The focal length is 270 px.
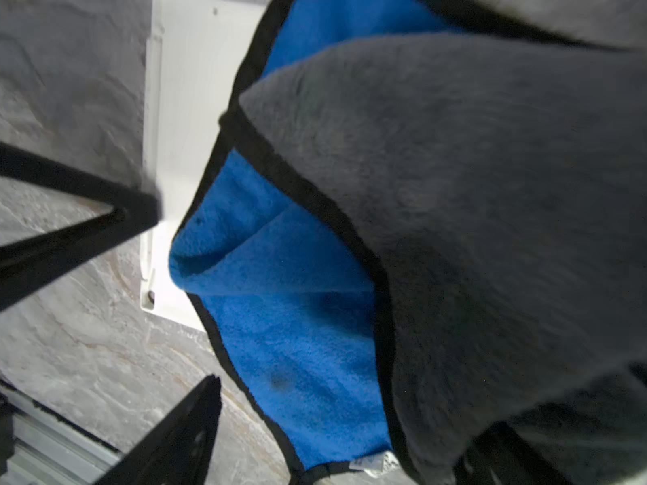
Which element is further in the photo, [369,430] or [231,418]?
[231,418]

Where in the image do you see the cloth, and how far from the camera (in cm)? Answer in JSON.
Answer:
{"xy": [292, 315], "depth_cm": 13.1}

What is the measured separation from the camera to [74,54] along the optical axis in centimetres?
15.4

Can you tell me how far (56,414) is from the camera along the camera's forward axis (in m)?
0.218

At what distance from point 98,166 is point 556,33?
8.90 inches

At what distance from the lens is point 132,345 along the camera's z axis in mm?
181

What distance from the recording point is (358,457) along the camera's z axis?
5.67 inches

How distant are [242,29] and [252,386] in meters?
0.162

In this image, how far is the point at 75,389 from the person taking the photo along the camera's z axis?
206 mm

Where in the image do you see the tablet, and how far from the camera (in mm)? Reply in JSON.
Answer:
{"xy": [190, 105], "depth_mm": 138}

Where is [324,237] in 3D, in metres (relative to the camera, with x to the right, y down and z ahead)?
(0.001, -0.002, 0.114)

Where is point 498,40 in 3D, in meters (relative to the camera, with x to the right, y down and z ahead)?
(0.060, -0.064, 0.089)

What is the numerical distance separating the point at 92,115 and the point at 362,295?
0.174 meters

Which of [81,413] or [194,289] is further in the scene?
[81,413]

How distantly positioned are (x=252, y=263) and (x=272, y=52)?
0.278 ft

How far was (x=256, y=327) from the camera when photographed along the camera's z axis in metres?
0.140

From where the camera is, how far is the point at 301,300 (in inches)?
5.04

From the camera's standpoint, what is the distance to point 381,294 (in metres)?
0.107

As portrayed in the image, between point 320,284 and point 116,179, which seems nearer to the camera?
point 320,284
